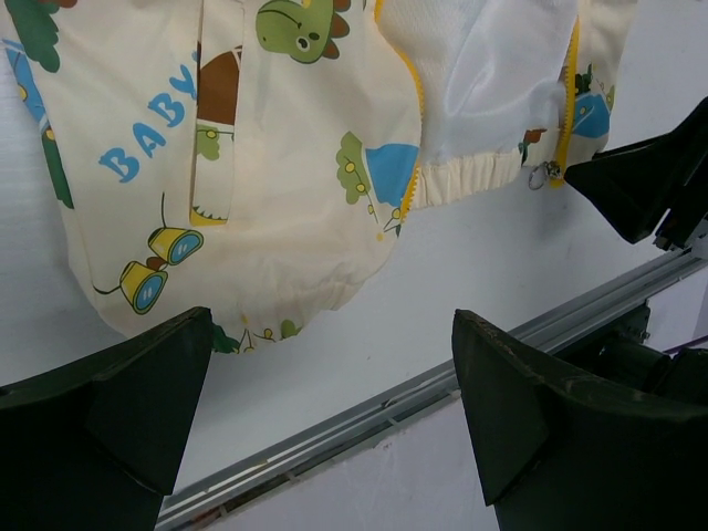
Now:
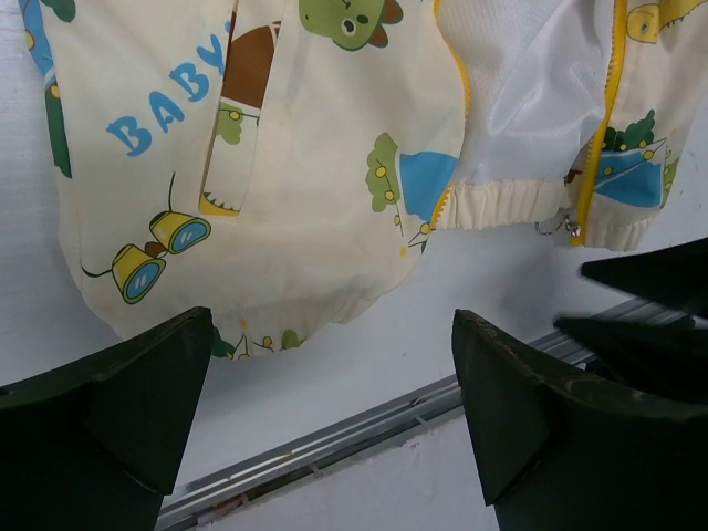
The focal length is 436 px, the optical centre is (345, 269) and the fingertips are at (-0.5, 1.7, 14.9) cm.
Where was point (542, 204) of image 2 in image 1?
[500, 172]
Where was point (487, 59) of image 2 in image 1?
[432, 51]
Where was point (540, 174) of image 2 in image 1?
[496, 146]
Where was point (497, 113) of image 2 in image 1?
[450, 97]
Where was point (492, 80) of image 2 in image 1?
[440, 69]
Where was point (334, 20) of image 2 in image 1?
[289, 39]
